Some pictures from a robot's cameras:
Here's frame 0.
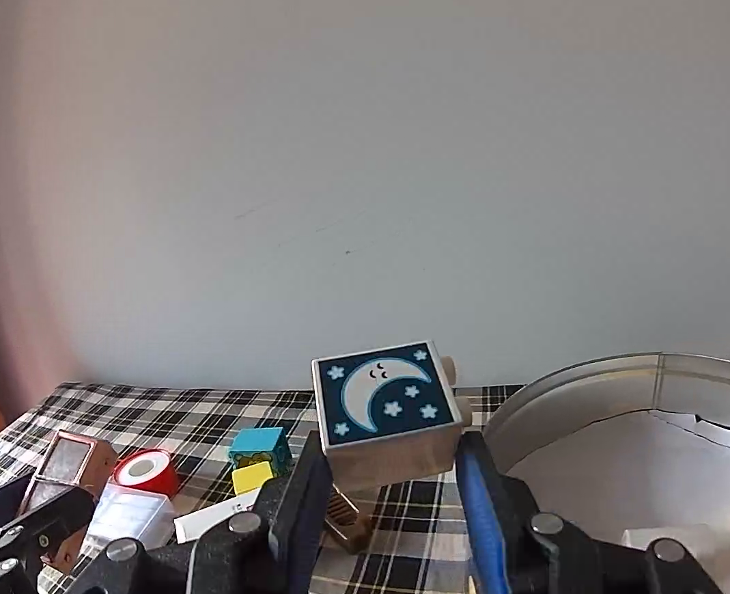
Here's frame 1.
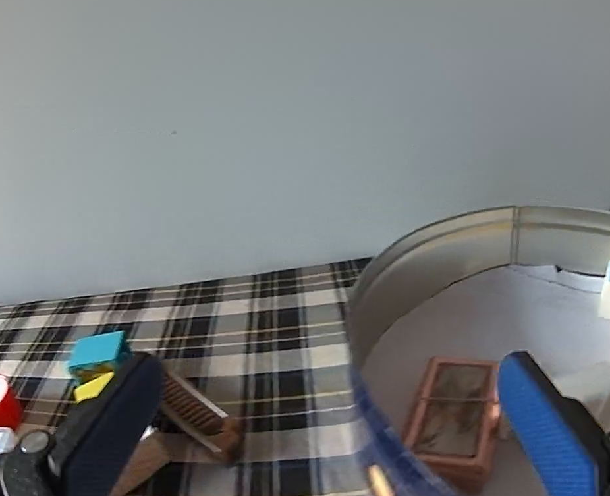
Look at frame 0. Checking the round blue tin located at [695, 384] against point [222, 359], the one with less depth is the round blue tin located at [695, 384].
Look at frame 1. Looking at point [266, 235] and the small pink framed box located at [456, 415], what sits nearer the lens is the small pink framed box located at [456, 415].
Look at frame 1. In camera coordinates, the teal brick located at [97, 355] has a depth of 24.3 centimeters.
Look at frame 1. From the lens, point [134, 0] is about 28.1 centimeters away.
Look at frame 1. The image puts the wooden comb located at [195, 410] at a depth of 20.9 centimeters.
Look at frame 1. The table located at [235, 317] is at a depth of 32.7 centimeters.
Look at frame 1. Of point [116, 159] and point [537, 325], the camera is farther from point [116, 159].
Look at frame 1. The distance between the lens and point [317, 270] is 38.2 centimeters.
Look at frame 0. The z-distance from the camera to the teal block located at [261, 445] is 28.6 centimeters.
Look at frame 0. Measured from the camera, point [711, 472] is 18.7 centimeters away.
